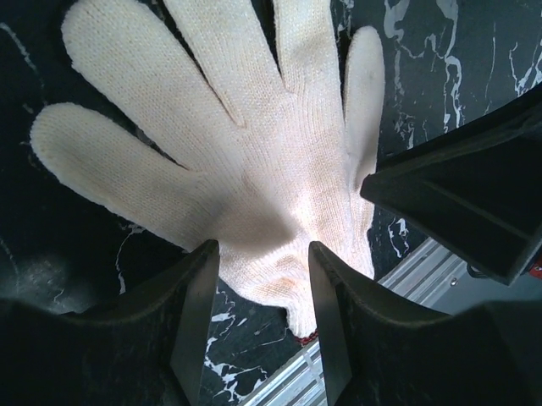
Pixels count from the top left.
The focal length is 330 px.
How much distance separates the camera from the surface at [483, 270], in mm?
145 mm
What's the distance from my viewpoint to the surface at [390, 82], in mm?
181 mm
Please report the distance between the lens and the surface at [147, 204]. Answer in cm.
12.1 cm
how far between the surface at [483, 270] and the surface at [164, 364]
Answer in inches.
5.5 in
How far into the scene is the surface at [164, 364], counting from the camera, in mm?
73 mm
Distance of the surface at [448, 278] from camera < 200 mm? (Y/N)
N
